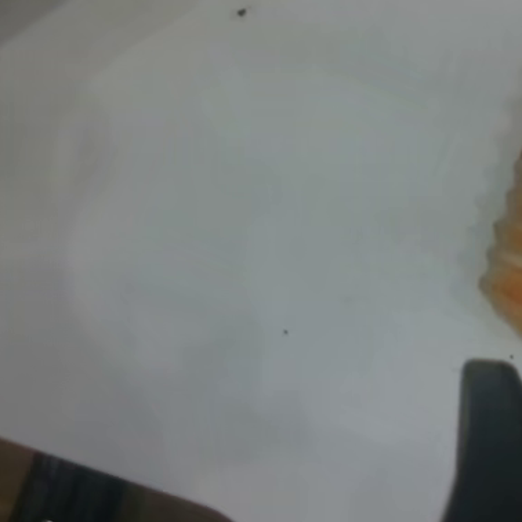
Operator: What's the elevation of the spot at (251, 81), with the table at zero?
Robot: 0.0 cm.
